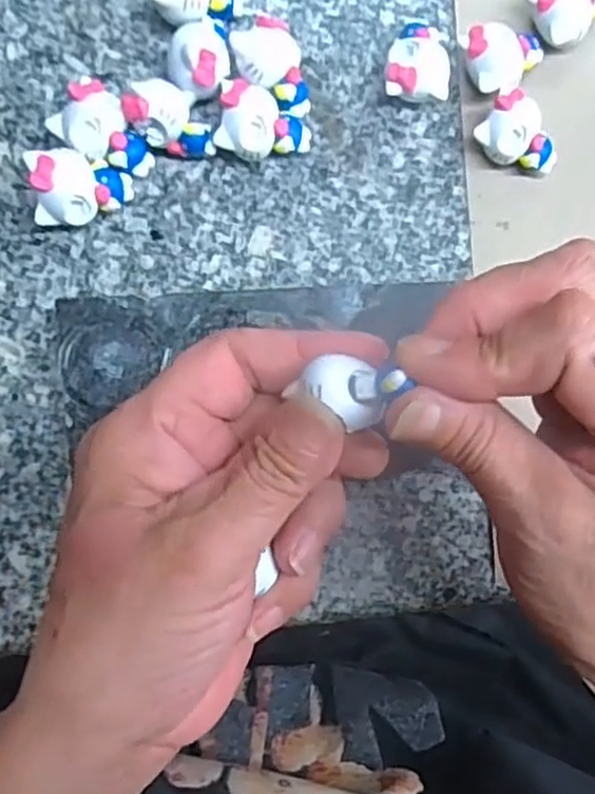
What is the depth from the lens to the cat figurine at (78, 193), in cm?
26.9
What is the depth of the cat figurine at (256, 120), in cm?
28.4
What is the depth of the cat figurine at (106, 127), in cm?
27.3
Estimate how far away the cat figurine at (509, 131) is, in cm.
30.2
